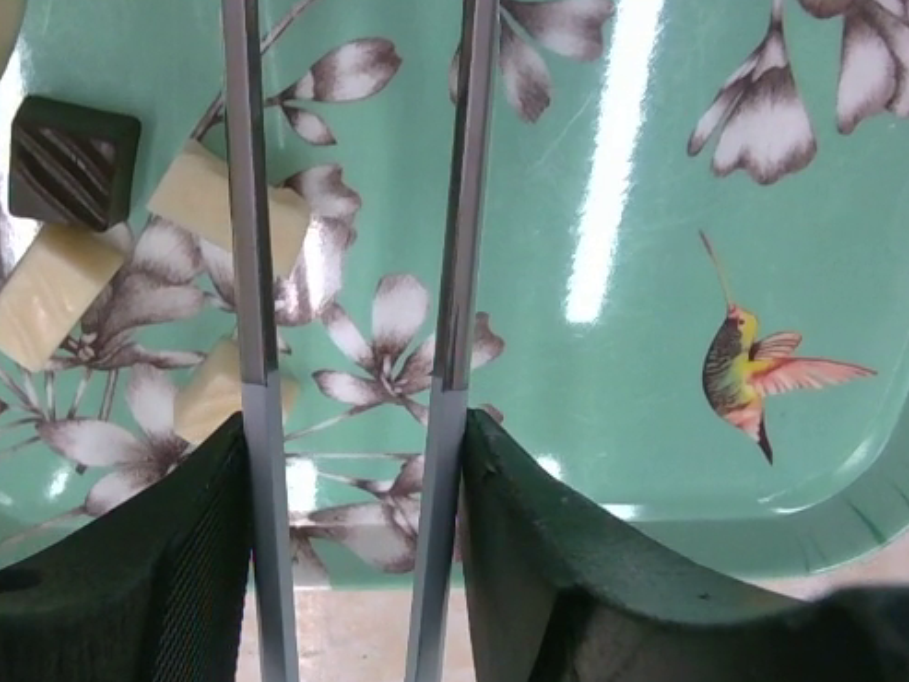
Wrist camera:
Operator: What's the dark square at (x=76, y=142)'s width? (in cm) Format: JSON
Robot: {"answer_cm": 2.6}
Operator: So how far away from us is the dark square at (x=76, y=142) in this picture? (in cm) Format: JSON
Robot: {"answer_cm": 17.4}
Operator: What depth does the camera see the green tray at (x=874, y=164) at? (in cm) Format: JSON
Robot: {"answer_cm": 20.0}
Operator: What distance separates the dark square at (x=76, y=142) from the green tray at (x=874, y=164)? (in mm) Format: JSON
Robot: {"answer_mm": 194}
